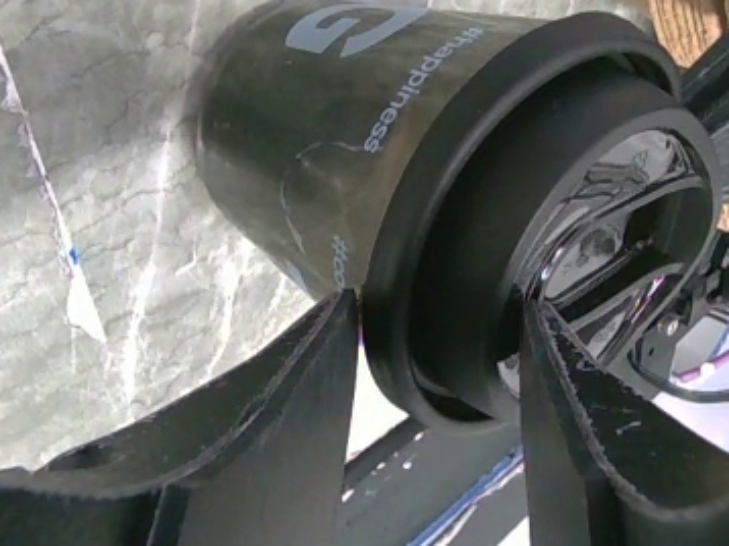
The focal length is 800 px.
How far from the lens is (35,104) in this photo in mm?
180

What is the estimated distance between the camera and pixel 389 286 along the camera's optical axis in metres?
0.14

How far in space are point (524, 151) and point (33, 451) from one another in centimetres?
15.4

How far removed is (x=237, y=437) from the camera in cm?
8.6

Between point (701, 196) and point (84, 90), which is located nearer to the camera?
point (701, 196)

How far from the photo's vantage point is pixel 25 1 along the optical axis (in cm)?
17.0

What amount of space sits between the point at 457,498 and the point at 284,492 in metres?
0.29

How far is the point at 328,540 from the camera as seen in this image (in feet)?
0.42

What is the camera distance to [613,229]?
15.4 cm

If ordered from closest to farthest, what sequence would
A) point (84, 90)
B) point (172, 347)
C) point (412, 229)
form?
1. point (412, 229)
2. point (84, 90)
3. point (172, 347)

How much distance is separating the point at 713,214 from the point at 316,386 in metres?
0.10

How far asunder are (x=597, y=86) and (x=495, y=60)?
0.02 m

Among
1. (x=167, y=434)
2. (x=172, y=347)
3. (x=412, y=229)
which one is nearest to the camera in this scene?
(x=167, y=434)

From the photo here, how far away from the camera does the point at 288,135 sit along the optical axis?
0.552 feet

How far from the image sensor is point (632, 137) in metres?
0.14

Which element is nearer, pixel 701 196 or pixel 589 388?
pixel 589 388

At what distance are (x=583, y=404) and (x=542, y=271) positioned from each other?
0.05m

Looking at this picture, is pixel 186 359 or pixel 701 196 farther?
pixel 186 359

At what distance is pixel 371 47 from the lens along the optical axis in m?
0.16

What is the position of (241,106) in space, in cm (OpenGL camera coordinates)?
(-2.8, 3.8, -18.5)

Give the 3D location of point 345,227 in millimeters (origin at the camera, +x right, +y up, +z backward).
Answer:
(-3, 9, -150)

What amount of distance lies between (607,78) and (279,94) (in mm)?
71

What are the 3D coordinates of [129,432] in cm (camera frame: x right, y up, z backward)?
(-2.5, -1.7, -8.9)
